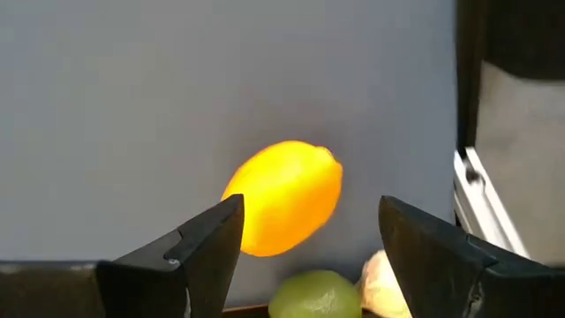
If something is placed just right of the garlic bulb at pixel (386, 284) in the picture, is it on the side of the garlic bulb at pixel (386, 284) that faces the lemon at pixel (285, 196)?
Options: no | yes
no
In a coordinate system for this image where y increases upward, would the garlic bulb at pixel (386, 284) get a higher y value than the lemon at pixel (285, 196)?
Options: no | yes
no
